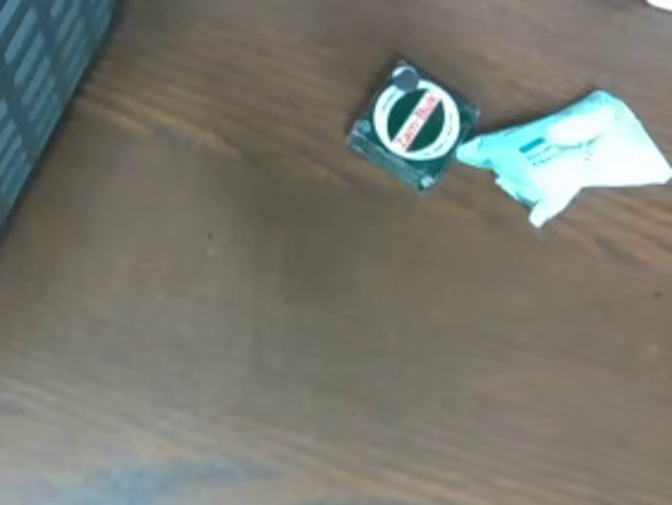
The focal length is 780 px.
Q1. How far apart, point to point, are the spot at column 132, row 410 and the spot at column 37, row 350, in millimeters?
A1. 66

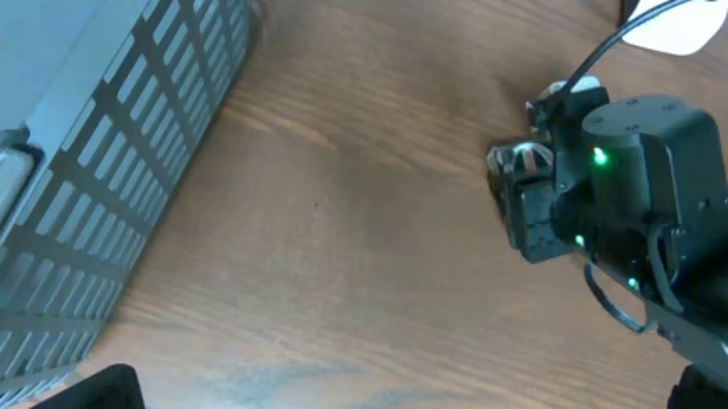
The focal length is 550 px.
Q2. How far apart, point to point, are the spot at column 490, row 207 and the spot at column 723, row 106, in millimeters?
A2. 290

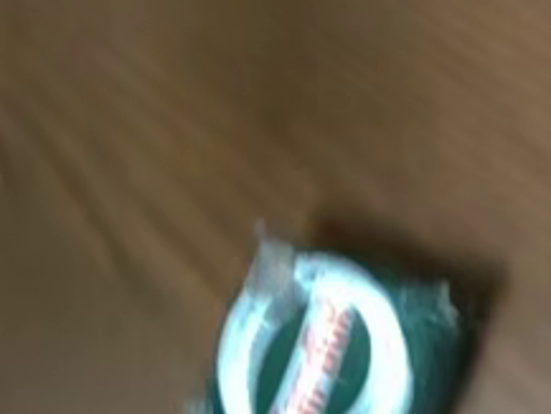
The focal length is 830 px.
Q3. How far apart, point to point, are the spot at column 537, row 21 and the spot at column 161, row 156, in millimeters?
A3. 133

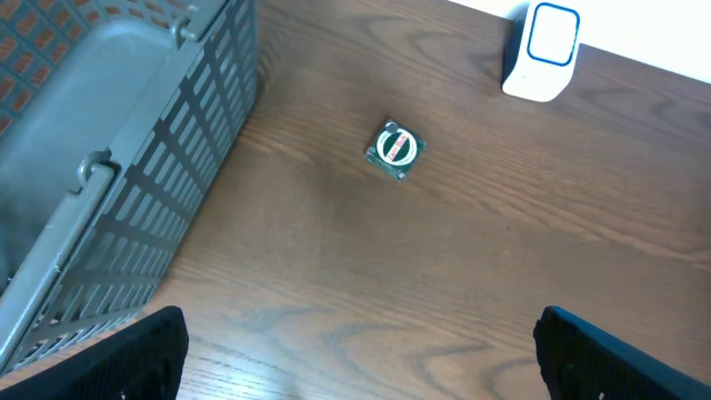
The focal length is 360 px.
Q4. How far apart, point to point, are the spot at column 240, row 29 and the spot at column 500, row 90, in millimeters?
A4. 422

